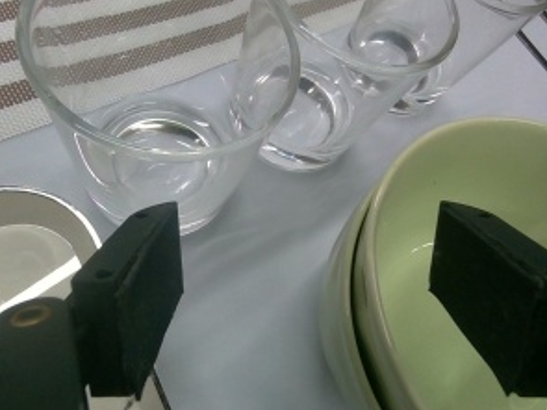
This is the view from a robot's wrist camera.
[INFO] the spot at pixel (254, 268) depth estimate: 17.9 centimeters
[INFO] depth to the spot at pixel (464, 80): 26.8 centimeters
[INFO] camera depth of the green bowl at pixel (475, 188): 16.0 centimeters
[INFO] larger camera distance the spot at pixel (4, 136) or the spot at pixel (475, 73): the spot at pixel (475, 73)
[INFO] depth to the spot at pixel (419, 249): 17.0 centimeters
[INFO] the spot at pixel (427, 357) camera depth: 17.0 centimeters
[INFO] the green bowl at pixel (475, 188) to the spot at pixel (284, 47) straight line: 9.4 centimeters
